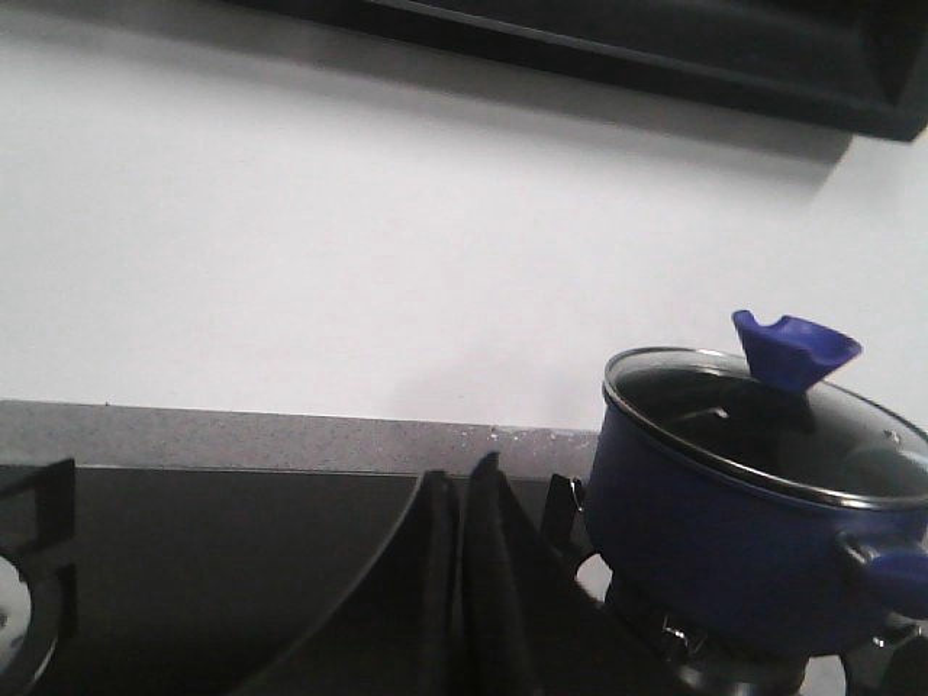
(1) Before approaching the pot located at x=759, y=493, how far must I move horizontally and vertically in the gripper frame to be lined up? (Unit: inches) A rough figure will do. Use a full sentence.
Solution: The in-plane displacement from the gripper axis to the pot located at x=759, y=493 amounts to 5 inches right and 4 inches down.
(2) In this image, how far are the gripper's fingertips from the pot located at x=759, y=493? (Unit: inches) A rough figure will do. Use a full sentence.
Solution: Distance from the claw tips to the pot is estimated at 9 inches.
